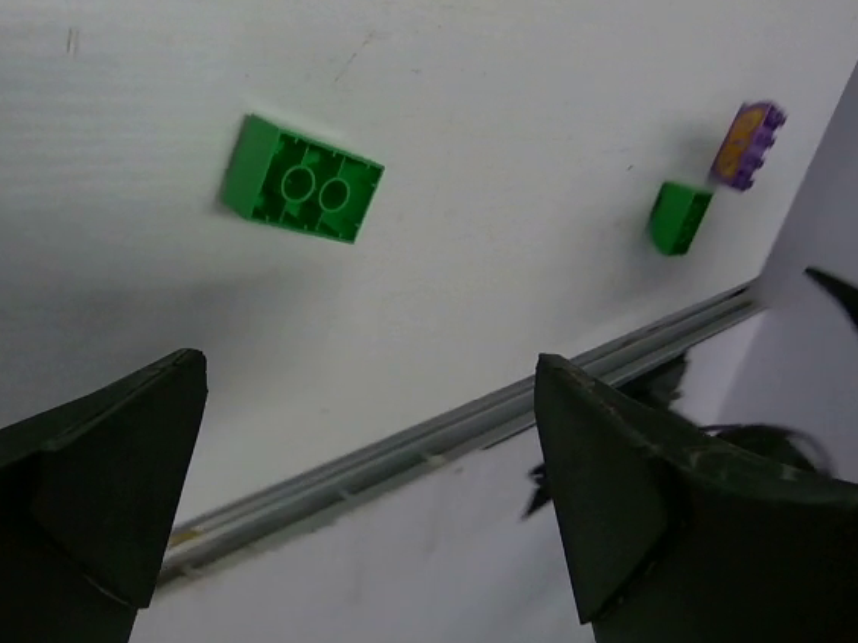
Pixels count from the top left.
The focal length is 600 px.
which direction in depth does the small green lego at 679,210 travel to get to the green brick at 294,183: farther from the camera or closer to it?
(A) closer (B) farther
(A)
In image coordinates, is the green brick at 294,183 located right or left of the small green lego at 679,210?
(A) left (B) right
(A)
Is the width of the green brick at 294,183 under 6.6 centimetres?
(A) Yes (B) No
(A)
